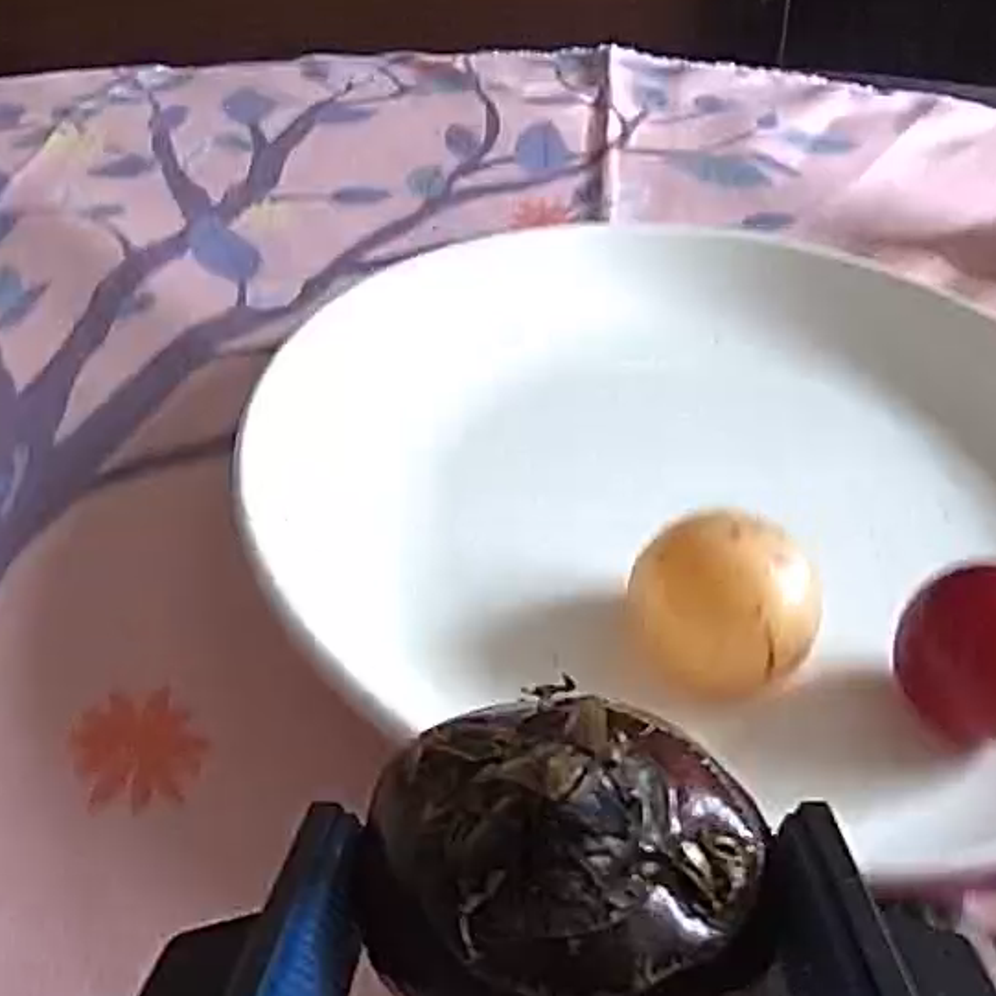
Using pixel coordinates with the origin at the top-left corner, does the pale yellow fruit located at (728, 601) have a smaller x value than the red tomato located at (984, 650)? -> yes
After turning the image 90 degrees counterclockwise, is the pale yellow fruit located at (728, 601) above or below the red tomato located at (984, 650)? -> below
